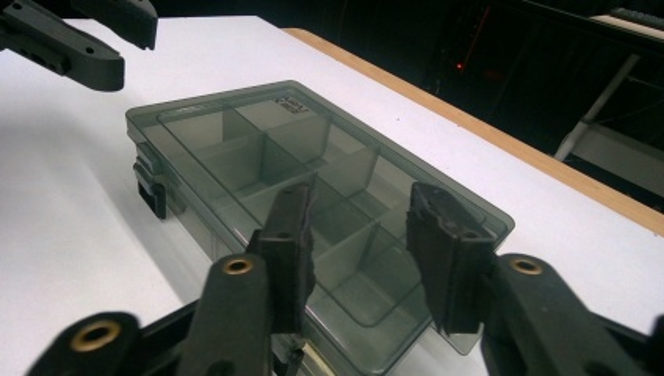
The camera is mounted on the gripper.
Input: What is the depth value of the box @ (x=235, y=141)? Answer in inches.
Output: 8.2 in from the camera.
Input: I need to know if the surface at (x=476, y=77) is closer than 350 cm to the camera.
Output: Yes.
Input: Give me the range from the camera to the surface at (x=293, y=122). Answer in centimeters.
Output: Close to 23.5 cm.
